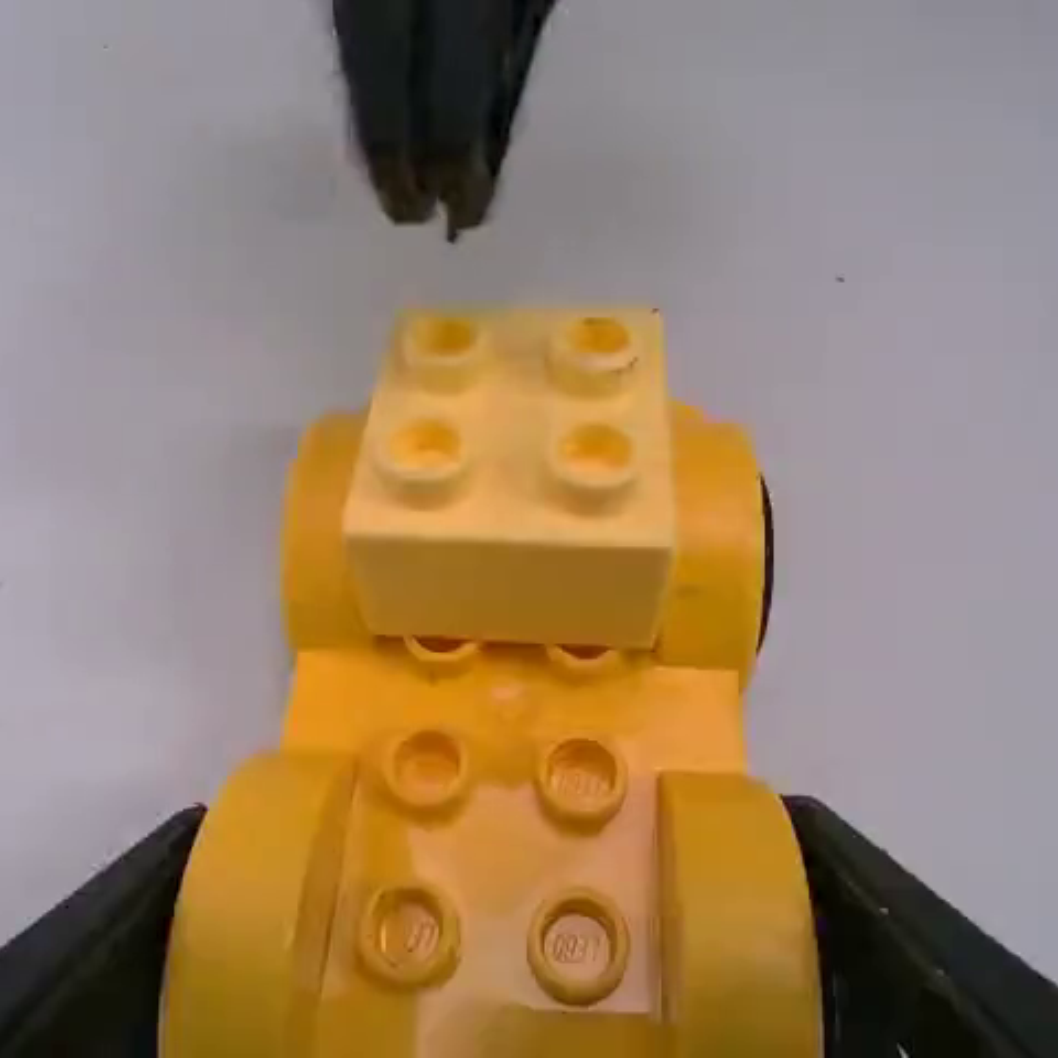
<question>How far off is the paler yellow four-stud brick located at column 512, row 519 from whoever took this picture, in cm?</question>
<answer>Around 8.5 cm.</answer>
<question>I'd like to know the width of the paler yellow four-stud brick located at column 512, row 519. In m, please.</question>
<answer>I'd put it at 0.033 m.</answer>
